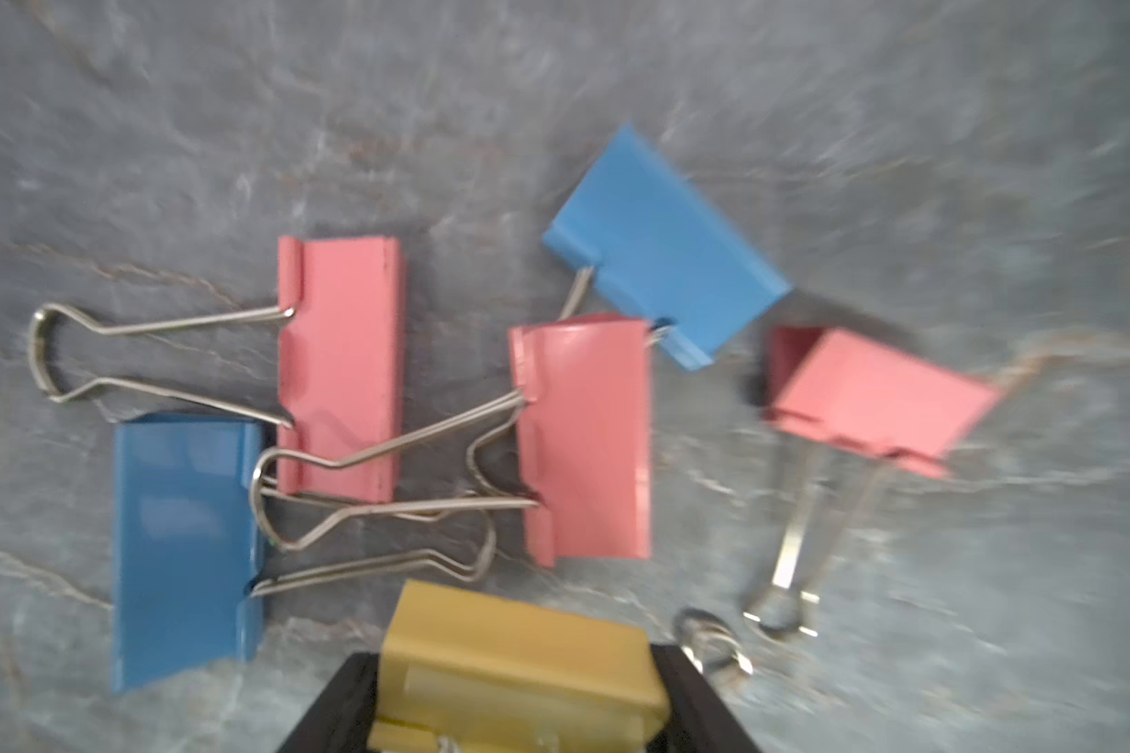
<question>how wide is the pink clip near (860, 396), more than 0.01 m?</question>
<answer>Yes</answer>
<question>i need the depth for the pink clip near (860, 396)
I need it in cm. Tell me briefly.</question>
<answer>From the viewpoint of this photo, the pink clip near (860, 396) is 11.7 cm away.</answer>
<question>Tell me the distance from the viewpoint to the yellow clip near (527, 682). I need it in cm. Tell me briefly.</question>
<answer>The camera is separated from the yellow clip near (527, 682) by 7.4 cm.</answer>
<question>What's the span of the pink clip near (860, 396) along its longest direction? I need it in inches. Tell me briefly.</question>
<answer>Measured along its longest side, the pink clip near (860, 396) is about 2.1 in.</answer>
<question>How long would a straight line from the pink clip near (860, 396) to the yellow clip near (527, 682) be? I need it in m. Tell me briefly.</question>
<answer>Straight-line distance, the pink clip near (860, 396) to the yellow clip near (527, 682): 0.105 m.</answer>
